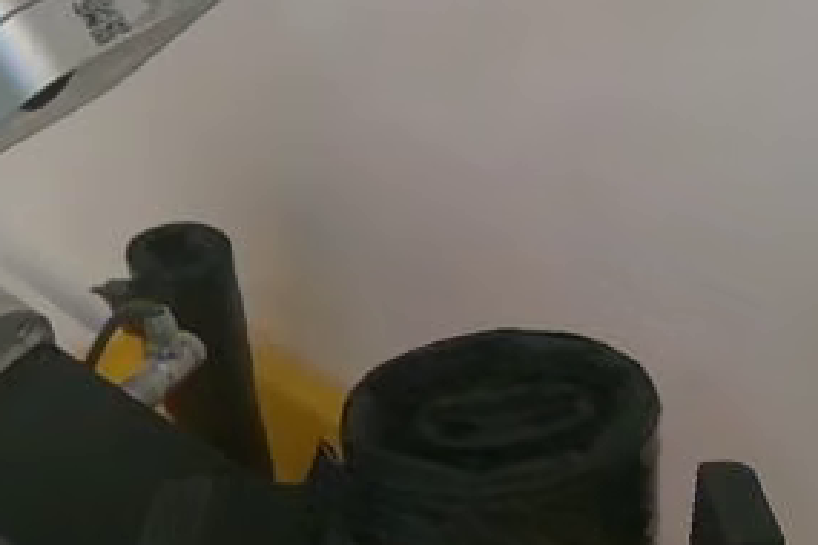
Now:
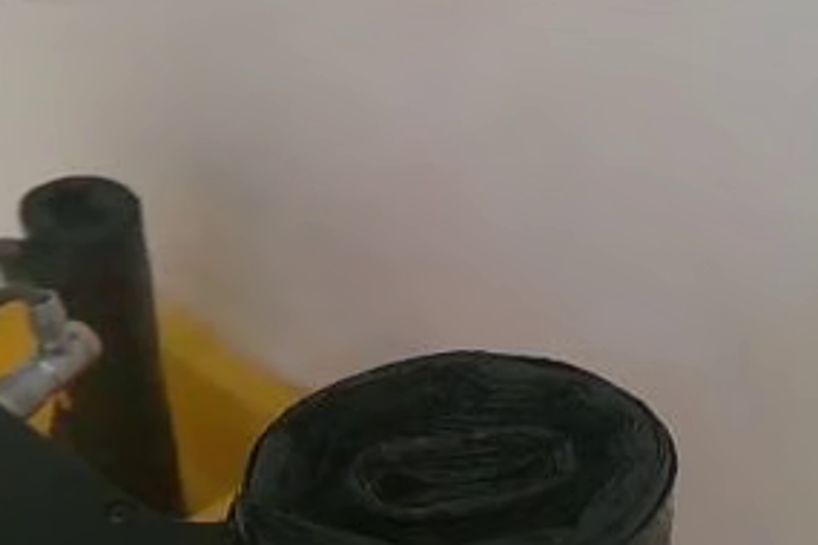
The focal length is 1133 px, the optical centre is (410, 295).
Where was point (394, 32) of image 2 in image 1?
[443, 82]
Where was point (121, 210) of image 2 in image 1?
[215, 250]
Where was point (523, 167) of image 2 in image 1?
[561, 192]
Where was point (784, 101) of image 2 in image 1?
[775, 120]
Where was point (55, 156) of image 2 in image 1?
[153, 210]
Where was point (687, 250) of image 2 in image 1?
[706, 256]
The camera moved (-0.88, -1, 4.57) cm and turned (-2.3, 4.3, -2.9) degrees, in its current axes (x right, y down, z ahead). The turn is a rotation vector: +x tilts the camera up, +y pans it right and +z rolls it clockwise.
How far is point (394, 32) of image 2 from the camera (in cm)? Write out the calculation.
In image 1: (443, 82)
Lens distortion: small
Without the rotation = (443, 82) rotated by (2.3, -4.3, 2.9) degrees = (370, 34)
Shift in x = 370 - 394 = -24 px
Pixels from centre = 370 - 410 = -40 px
Depth = (focal length * move right - pixels from centre * move ahead) / shift = (1133 * (-0.88) - (-40) * 4.57) / (-24) = (-997.04 - (-182.8)) / (-24) = -814.24 / (-24) = 33.9 cm
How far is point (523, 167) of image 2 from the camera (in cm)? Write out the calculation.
In image 1: (561, 192)
Lens distortion: small
Without the rotation = (561, 192) rotated by (2.3, -4.3, 2.9) degrees = (482, 152)
Shift in x = 482 - 523 = -41 px
Pixels from centre = 482 - 410 = 72 px
Depth = (focal length * move right - pixels from centre * move ahead) / shift = (1133 * (-0.88) - 72 * 4.57) / (-41) = (-997.04 - 329.04) / (-41) = -1326.08 / (-41) = 32.3 cm
